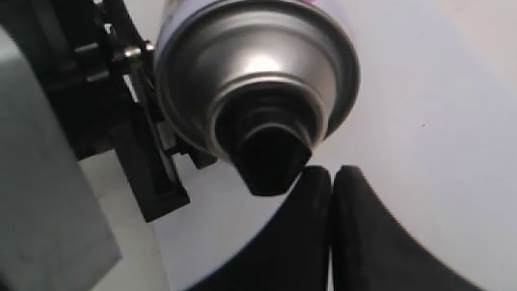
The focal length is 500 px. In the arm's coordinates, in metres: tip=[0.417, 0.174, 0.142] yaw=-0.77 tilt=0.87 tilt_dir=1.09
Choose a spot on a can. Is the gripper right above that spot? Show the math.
Can: pixel (253, 8)
Going straight down, the gripper lands at: (417, 288)
Offset right in the image ≈ -0.017 m
Offset up in the image ≈ 0.056 m
Image right, in the arm's axes = (cos(yaw), sin(yaw)) = (cos(-0.77), sin(-0.77)) = (0.718, -0.696)
Image up, in the arm's axes = (-sin(yaw), cos(yaw)) = (0.696, 0.718)
Move = offset right * image right + offset up * image up = -0.017 * (0.718, -0.696) + 0.056 * (0.696, 0.718) = (0.027, 0.052) m
Goal = tip + move = (0.417, 0.174) + (0.027, 0.052) = (0.444, 0.226) m
Distance to move = sqrt(0.027^2 + 0.052^2) = 0.059 m
Lined up (within 0.02 m)? 0.059 >= 0.02, so no
